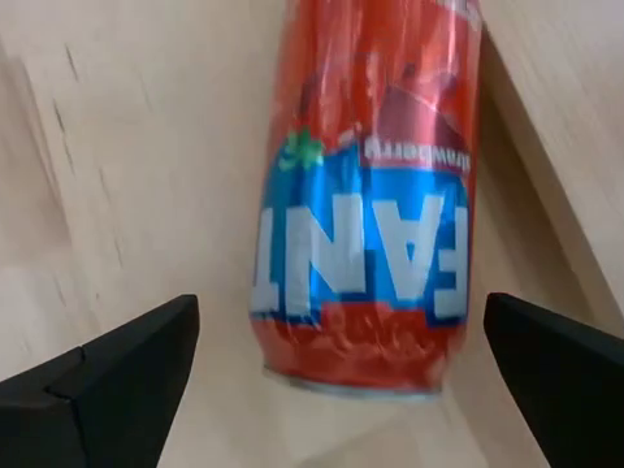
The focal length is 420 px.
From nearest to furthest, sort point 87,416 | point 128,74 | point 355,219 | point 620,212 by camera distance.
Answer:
1. point 87,416
2. point 355,219
3. point 620,212
4. point 128,74

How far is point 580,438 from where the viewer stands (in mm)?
75

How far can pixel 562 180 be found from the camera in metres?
0.139

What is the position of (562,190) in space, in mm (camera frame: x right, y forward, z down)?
(83, 139, -14)

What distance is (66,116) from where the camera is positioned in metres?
0.157

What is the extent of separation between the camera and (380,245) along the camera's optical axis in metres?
0.091

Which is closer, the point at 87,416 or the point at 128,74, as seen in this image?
the point at 87,416

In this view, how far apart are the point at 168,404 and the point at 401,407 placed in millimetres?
106

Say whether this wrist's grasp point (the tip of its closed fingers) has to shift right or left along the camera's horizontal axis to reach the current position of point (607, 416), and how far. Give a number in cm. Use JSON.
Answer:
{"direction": "right", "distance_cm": 3.9}

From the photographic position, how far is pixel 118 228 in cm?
15.5

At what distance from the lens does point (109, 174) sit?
157 millimetres

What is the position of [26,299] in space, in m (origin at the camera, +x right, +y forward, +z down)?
(-0.101, 0.147, 0.023)

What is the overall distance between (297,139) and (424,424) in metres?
0.128

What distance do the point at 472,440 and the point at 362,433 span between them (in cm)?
4.7

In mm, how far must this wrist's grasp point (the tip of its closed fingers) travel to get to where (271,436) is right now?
77

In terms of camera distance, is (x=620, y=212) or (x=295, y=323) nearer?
(x=295, y=323)

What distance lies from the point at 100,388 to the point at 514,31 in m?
0.158

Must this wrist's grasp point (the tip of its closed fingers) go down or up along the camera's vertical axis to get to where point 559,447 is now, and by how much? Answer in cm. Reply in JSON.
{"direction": "down", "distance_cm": 2.2}

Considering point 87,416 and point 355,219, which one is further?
point 355,219

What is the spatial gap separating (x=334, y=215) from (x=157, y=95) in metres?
0.109

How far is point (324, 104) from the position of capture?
0.096 metres

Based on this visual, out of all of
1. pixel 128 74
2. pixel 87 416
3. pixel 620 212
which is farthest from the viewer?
pixel 128 74

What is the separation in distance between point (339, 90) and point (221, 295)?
93 millimetres

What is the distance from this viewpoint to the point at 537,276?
0.182m

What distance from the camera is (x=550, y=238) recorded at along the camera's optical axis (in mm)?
185

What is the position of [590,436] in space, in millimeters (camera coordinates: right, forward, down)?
(49, 73, 35)

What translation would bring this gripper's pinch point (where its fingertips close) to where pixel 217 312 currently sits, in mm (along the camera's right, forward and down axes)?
(-45, 48, 10)
